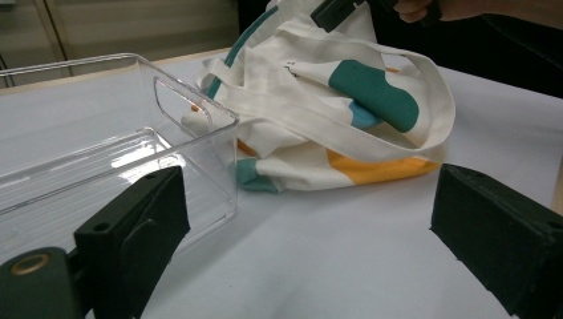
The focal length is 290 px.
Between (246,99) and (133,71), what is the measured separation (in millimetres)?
105

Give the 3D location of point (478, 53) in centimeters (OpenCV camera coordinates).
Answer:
(56.1, -30.1, 81.4)

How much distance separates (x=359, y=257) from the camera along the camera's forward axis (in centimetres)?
19.6

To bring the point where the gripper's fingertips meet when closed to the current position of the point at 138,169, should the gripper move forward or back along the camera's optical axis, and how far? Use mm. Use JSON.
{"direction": "forward", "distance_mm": 23}

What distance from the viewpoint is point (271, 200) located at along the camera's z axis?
232mm

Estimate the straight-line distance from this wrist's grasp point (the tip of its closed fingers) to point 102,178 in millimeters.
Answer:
87

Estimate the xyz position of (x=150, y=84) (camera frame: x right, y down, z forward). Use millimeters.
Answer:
(-117, -67, 256)

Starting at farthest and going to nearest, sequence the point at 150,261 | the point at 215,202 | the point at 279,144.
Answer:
the point at 279,144, the point at 215,202, the point at 150,261

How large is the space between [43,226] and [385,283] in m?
0.186

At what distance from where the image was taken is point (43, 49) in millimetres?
1194

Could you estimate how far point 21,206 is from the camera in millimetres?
106

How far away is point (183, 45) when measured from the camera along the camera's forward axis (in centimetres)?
168.3

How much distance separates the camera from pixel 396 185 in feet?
0.842

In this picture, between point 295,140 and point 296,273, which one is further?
point 295,140

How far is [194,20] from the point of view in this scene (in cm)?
166.0

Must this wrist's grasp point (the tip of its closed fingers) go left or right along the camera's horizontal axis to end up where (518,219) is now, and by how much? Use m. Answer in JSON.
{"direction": "right", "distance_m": 0.042}

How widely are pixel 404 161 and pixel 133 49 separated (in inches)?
63.40

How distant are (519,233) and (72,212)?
0.534ft

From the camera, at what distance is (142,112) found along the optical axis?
300mm

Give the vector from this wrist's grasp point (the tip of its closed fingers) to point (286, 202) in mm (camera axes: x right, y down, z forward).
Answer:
(-6, 27, 117)

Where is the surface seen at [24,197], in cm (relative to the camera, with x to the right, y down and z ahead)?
(-19.2, 2.8, 21.3)

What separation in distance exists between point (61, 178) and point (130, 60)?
11.4 cm

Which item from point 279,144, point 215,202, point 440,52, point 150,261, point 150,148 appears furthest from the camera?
point 440,52

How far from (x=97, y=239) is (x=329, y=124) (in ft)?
0.589

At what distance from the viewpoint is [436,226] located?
3.67 inches

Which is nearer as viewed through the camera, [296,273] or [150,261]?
[150,261]

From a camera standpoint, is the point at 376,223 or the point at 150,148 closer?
the point at 376,223
